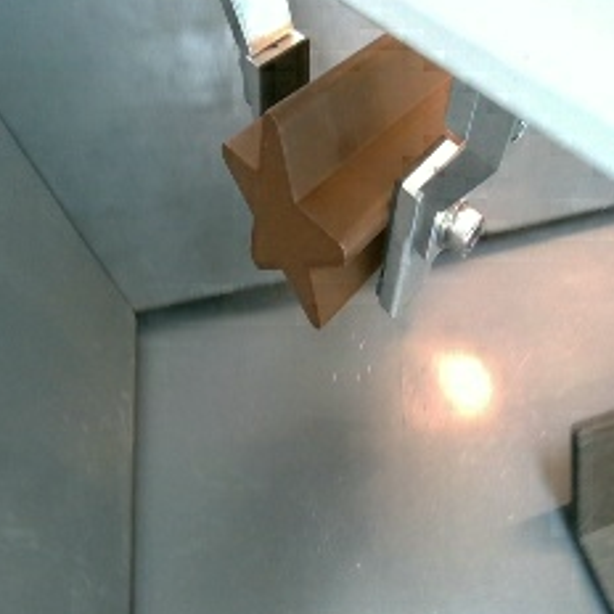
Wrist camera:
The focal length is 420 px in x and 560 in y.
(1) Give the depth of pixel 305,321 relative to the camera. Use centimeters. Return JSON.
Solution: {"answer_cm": 25.9}
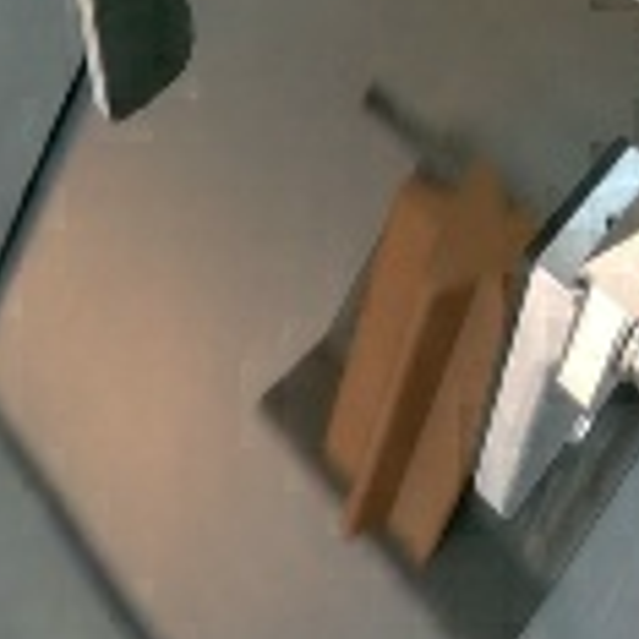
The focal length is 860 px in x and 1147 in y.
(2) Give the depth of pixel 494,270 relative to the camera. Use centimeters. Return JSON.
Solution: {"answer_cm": 25.4}
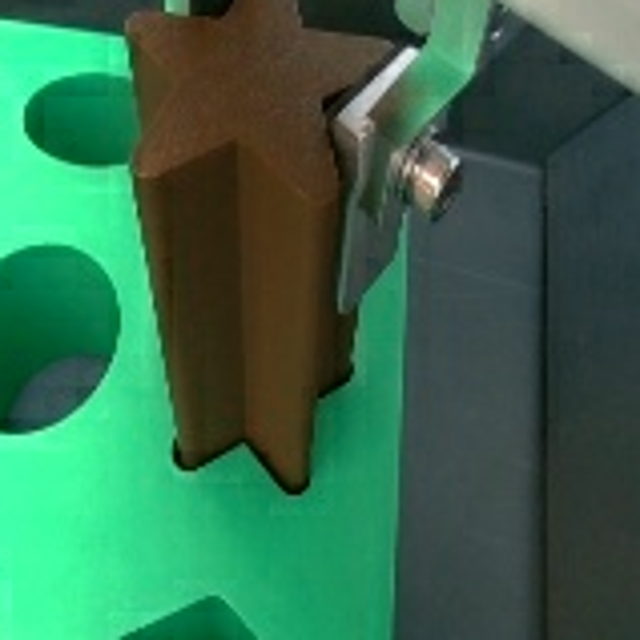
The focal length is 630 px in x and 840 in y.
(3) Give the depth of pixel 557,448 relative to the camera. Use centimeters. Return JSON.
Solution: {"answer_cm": 22.9}
